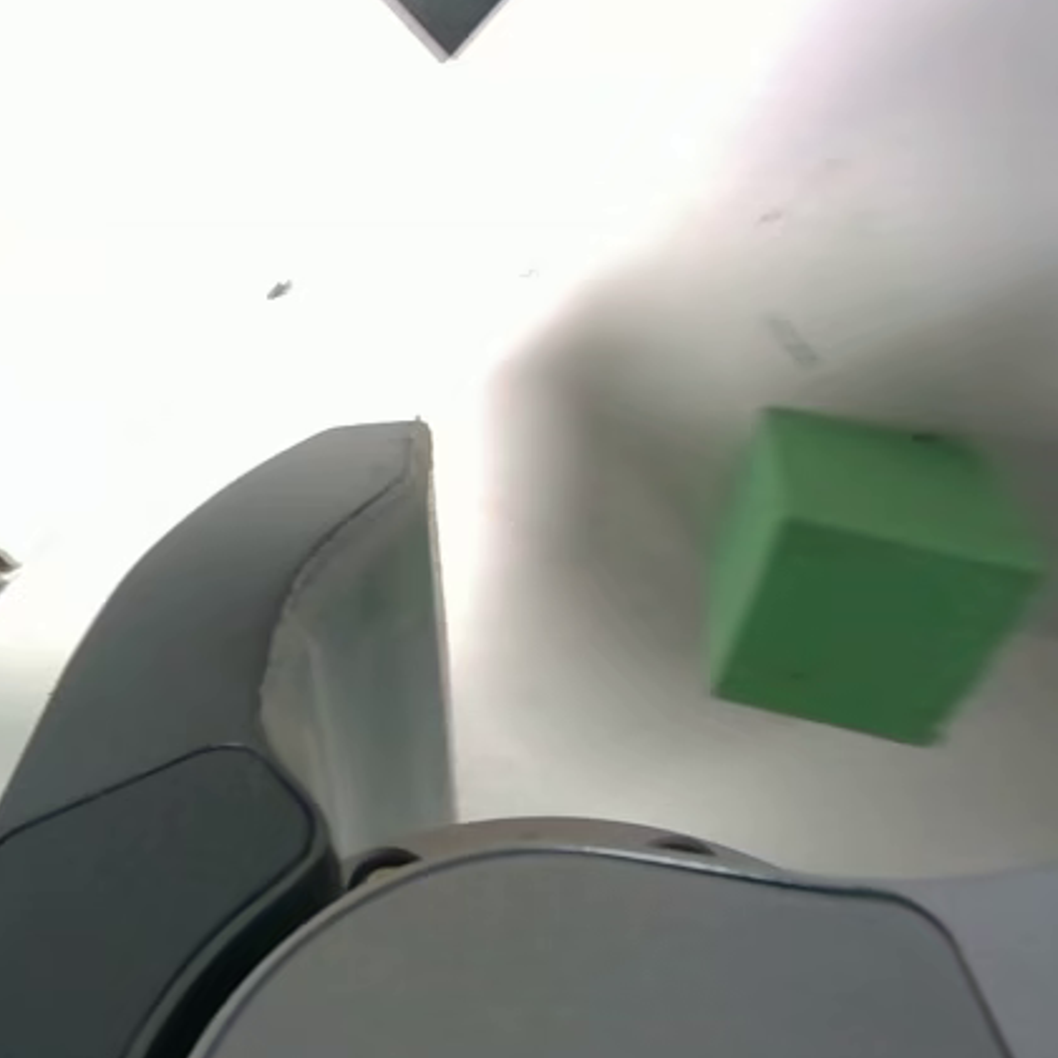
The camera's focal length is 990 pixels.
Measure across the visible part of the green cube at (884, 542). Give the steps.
Actual size ≈ 5.4 cm
Endpoints: (841, 724), (910, 433)
Size in pixels = √((910 − 841)² + (724 − 433)²) = 299 px
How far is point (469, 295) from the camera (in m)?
0.184
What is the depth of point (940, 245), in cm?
16.2
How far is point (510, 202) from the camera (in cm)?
17.3
